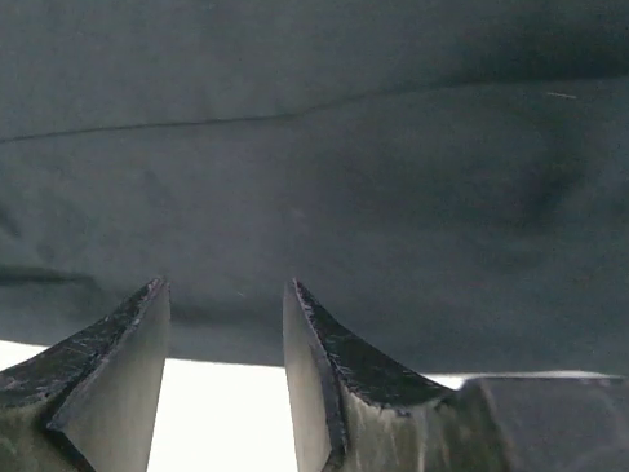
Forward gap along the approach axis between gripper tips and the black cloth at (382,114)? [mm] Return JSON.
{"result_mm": 79}
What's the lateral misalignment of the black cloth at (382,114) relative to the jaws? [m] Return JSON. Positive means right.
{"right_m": 0.059}
